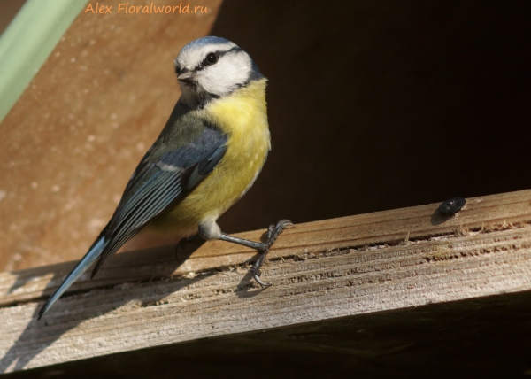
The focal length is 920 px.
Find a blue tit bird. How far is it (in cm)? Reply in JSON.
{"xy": [195, 158], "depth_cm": 28.6}
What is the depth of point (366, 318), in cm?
23.6
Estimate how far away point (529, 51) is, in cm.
31.4
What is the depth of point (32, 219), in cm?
32.5
